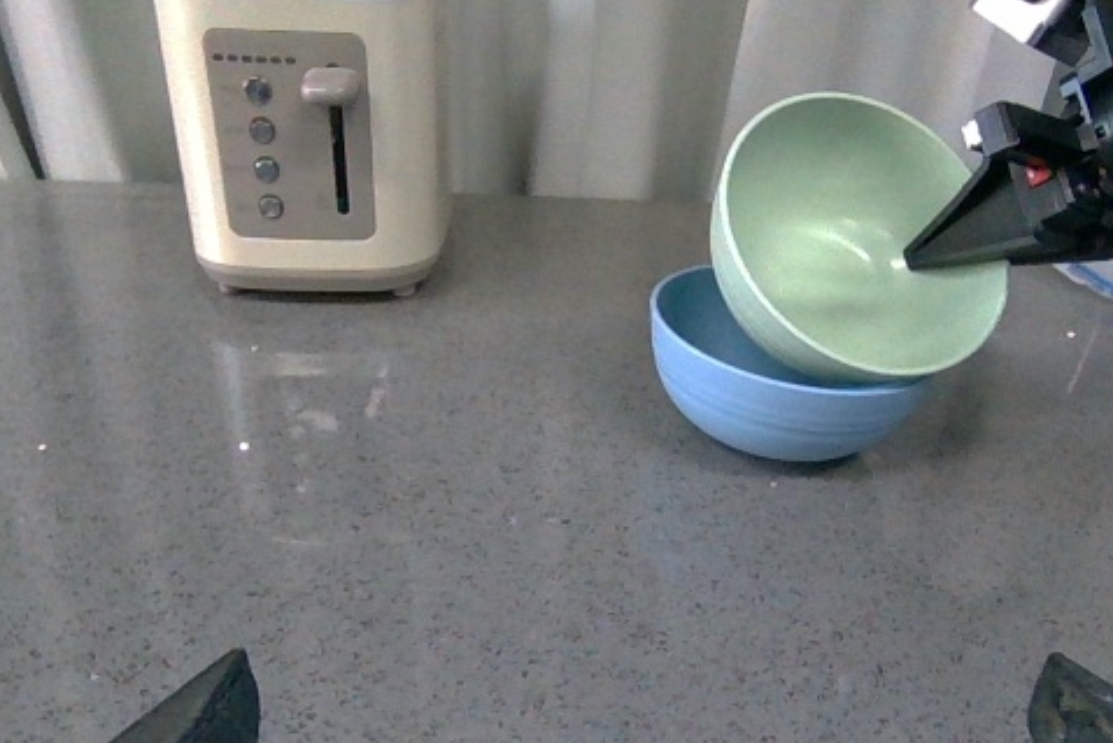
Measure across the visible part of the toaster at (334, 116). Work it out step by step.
Real size: about 14.5 cm
Opposite edges: (175, 121), (442, 113)
Size in the image = sqrt((442 - 175)^2 + (121 - 113)^2) = 267 px
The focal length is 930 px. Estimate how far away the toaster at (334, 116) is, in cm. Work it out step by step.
Depth = focal length * real size / size in the image = 930 * 14.5 / 267 = 50.5 cm
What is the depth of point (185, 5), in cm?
46.5
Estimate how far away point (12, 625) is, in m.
0.32
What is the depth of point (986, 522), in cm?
39.9
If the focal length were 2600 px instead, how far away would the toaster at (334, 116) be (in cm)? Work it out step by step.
Depth = focal length * real size / size in the image = 2600 * 14.5 / 267 = 141.2 cm
